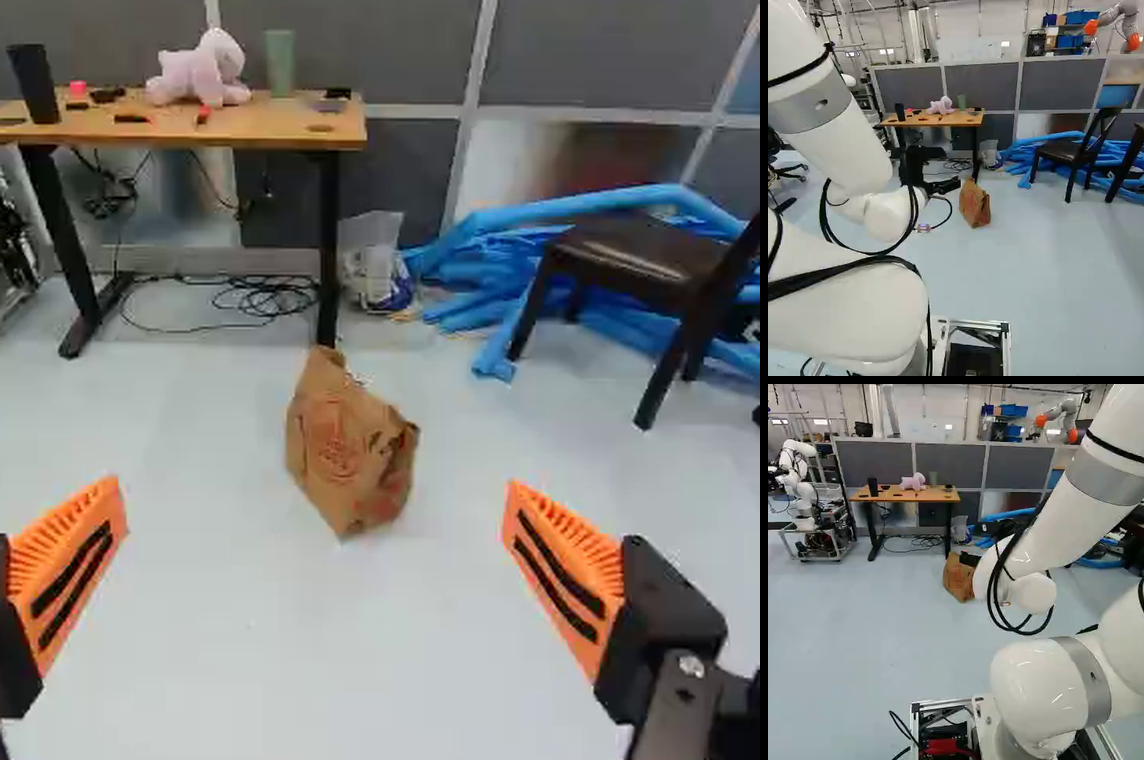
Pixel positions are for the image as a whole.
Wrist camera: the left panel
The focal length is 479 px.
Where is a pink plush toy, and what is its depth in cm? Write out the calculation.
Position in the image: (201, 67)
Edges: (159, 66), (243, 66)
Size in pixels = 243 - 159 = 84 px
Real size ~ 23.9 cm
Depth = focal length * real size / size in pixels = 479 * 23.9 / 84 = 136.3 cm
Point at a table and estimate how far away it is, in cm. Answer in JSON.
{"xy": [155, 129], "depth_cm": 119.7}
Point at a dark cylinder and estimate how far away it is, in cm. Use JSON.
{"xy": [31, 83], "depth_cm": 118.8}
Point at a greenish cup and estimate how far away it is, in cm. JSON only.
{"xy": [283, 63], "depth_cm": 141.0}
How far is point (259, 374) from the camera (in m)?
1.598
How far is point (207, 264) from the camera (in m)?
2.050
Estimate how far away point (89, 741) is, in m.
0.827
